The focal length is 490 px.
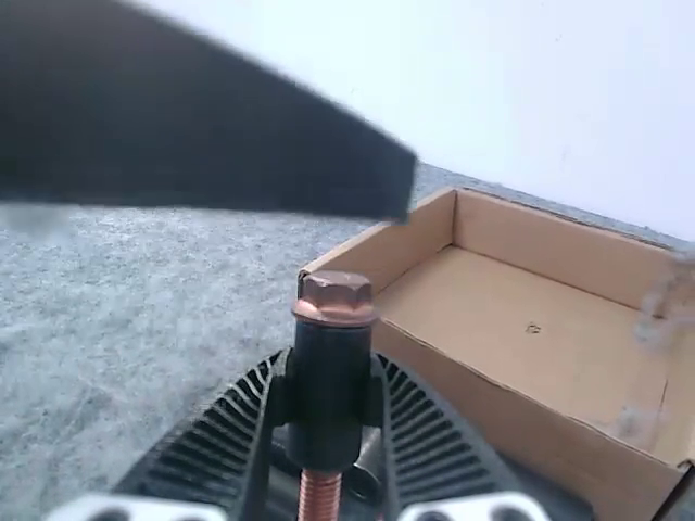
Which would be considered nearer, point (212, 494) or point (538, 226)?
point (212, 494)

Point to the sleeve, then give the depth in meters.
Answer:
[325,369], 0.114 meters

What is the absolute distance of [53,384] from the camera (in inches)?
8.73

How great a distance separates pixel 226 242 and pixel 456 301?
161 millimetres

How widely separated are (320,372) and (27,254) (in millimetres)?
285

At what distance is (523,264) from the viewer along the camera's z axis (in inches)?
13.57

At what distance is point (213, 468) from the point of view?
0.084 m

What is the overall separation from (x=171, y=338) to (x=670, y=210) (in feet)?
1.348

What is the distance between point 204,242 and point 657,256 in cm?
29.0

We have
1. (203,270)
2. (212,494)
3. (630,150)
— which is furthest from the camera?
(630,150)

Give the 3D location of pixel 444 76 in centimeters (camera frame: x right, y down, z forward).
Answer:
(8.3, -17.6, 46.8)

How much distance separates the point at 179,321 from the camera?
0.869 ft

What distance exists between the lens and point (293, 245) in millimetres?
350

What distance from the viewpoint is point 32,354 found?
0.238 meters

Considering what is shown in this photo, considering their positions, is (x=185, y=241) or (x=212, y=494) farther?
(x=185, y=241)

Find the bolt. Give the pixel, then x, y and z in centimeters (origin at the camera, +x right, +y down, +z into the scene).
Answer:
(333,295), at (-0.5, 0.8, 11.3)

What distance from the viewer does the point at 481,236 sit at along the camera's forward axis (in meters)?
0.357

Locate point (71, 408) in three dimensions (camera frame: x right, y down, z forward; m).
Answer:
(-0.123, 0.063, 0.211)

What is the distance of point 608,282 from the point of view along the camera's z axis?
31.7cm
